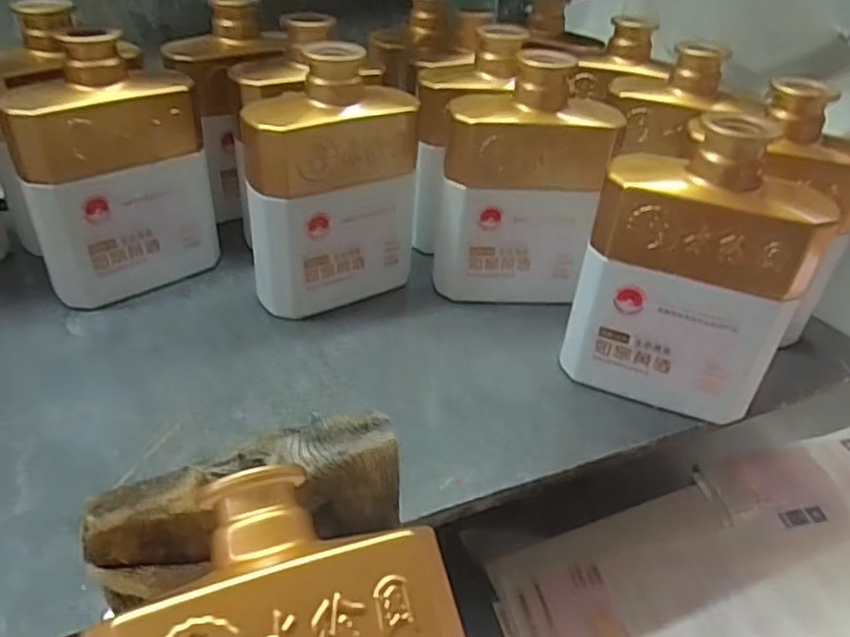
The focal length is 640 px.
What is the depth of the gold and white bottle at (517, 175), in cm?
43.9
